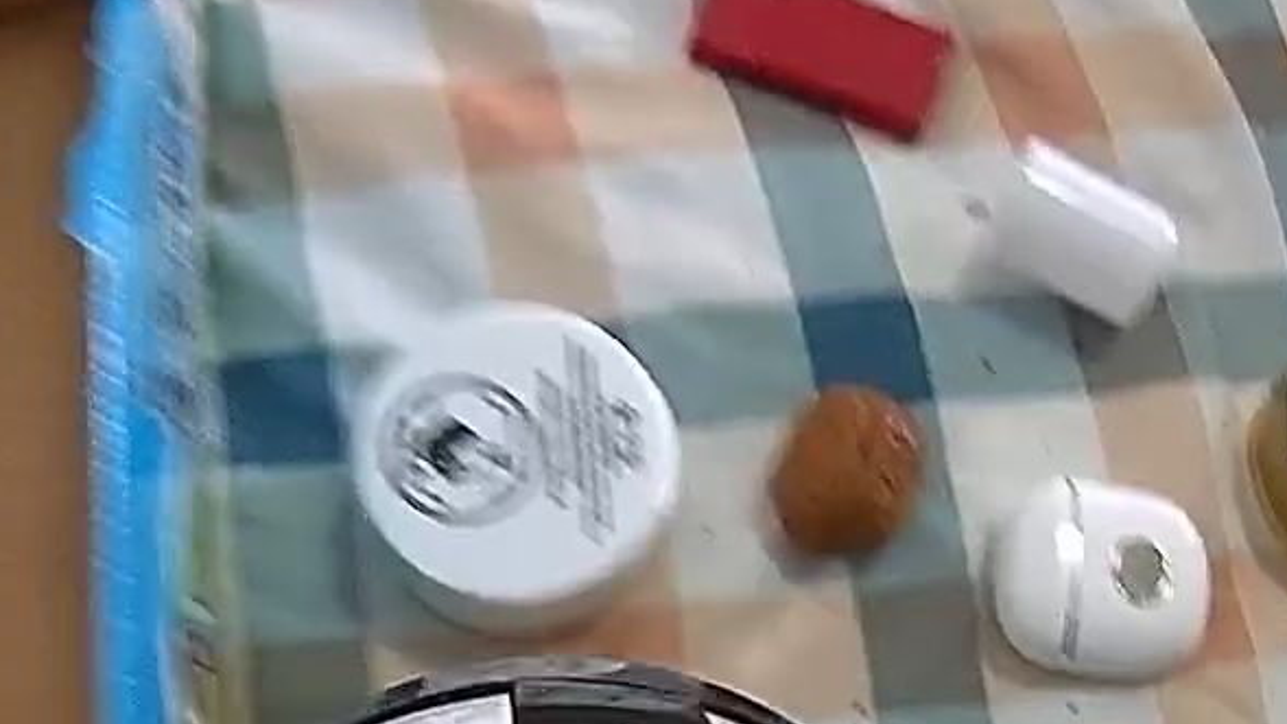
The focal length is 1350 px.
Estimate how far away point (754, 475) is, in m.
0.323
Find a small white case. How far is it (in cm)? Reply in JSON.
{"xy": [1095, 574], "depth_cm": 29.7}
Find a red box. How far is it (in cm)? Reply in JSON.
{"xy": [818, 44], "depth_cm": 34.3}
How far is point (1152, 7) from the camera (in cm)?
33.6
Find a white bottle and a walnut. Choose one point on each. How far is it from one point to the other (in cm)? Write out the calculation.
White bottle: at (1069, 224), depth ≈ 30.9 cm
Walnut: at (844, 475), depth ≈ 29.9 cm
Difference in the image plane ≈ 9.0 cm
Depth difference = 30.9 − 29.9 = 1.0 cm
Straight-line distance = √(difference in the image plane² + depth difference²) = √(9.0² + 1.0²) = 9.1 cm
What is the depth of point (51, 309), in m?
0.326
